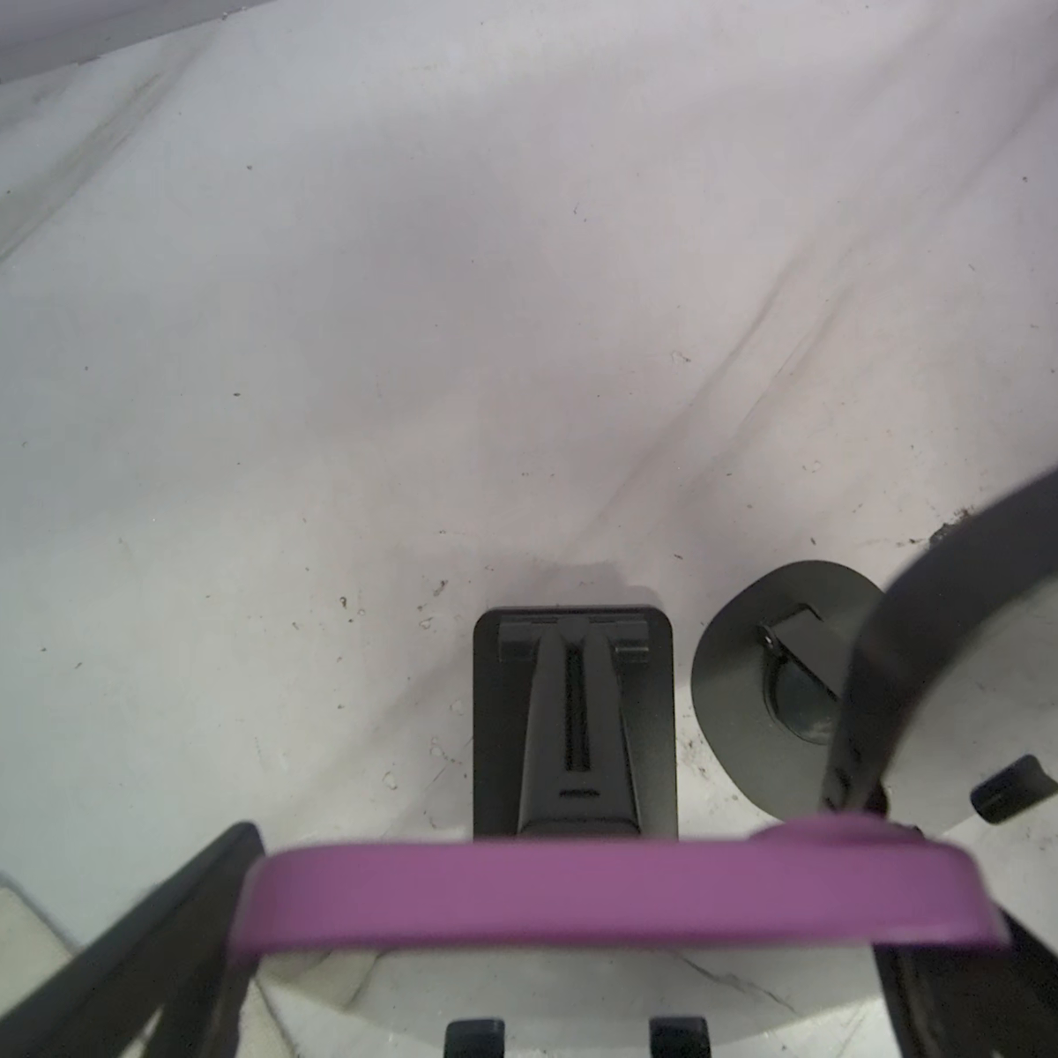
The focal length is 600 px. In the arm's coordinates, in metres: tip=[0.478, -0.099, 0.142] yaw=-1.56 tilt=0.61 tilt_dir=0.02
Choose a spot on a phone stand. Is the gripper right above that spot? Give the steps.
Phone stand: at (574, 714)
Going straight down, the gripper lands at: (577, 801)
Error right in the picture ~ -0.001 m
Error up in the picture ~ 0.011 m
Picture right, in the arm's axes = (cos(yaw), sin(yaw)) = (cos(-1.56), sin(-1.56)) = (0.011, -1.000)
Picture up, in the arm's axes = (-sin(yaw), cos(yaw)) = (1.000, 0.011)
Move = error right * picture right + error up * picture up = -0.001 * (0.011, -1.000) + 0.011 * (1.000, 0.011) = (0.011, 0.001) m
Target = tip + move = (0.478, -0.099) + (0.011, 0.001) = (0.489, -0.098) m
Distance to move = sqrt(0.011**2 + 0.001**2) = 0.011 m
Lined up (within 0.02 m)? 0.011 < 0.02, so yes
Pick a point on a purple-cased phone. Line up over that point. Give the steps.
Purple-cased phone: at (612, 893)
Going straight down, the gripper lands at: (577, 801)
Error right in the picture ~ 0.004 m
Error up in the picture ~ 0.015 m (as if seen from straight overhead; perspective puts the point's pixel below the landing spot)
Picture right, in the arm's axes = (cos(yaw), sin(yaw)) = (cos(-1.56), sin(-1.56)) = (0.011, -1.000)
Picture up, in the arm's axes = (-sin(yaw), cos(yaw)) = (1.000, 0.011)
Move = error right * picture right + error up * picture up = 0.004 * (0.011, -1.000) + 0.015 * (1.000, 0.011) = (0.015, -0.004) m
Target = tip + move = (0.478, -0.099) + (0.015, -0.004) = (0.493, -0.103) m
Distance to move = sqrt(0.015**2 + (-0.004)**2) = 0.016 m
Lined up before the move (within 0.02 m)? 0.016 < 0.02, so yes
